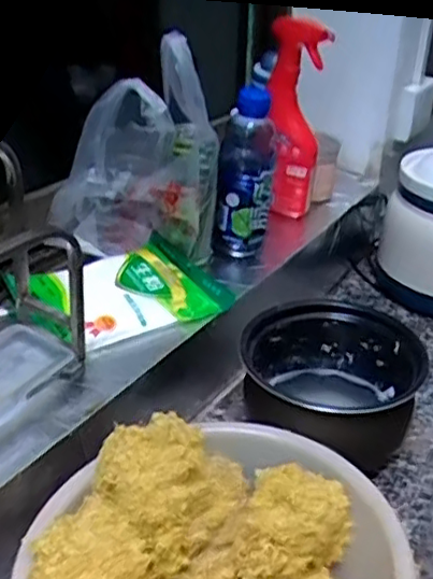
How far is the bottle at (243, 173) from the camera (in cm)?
87.4
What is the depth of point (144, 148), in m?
0.729
